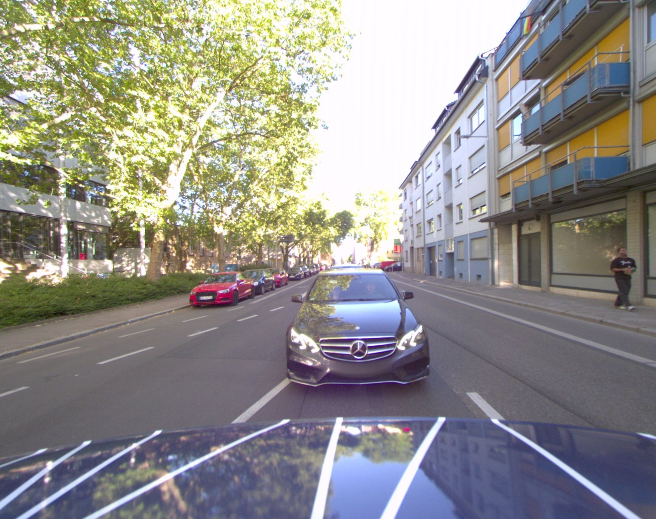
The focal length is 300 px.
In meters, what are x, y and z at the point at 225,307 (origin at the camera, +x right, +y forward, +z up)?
(-4.33, 13.04, -2.08)

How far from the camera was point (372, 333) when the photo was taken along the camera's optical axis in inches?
141

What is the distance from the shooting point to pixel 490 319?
8.65 m

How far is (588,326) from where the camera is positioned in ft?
24.6

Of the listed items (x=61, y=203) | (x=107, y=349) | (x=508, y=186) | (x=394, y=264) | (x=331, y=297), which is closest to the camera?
(x=331, y=297)

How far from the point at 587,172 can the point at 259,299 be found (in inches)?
546

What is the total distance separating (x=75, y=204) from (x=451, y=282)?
98.7ft

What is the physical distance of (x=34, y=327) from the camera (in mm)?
8733

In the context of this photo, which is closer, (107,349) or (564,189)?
(107,349)

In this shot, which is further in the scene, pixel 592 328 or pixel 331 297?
pixel 592 328

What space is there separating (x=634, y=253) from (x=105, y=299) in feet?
58.0

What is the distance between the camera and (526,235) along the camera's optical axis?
14152mm

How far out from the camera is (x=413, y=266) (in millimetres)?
39543

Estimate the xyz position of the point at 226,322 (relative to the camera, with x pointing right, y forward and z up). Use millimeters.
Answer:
(-3135, 9499, -1977)

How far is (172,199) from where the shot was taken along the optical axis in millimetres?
15396

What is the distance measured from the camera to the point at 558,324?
307 inches

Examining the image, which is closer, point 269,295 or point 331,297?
point 331,297

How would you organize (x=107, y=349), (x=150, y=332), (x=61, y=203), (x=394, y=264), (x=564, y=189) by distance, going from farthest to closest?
(x=394, y=264) > (x=61, y=203) > (x=564, y=189) > (x=150, y=332) > (x=107, y=349)

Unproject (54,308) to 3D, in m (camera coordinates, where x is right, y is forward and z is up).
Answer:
(-8.23, 9.47, -1.49)

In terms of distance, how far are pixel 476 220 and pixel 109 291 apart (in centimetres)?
1996

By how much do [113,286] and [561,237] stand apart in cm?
1904

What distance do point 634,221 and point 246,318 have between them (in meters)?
12.3

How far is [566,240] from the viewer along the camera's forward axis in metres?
12.3
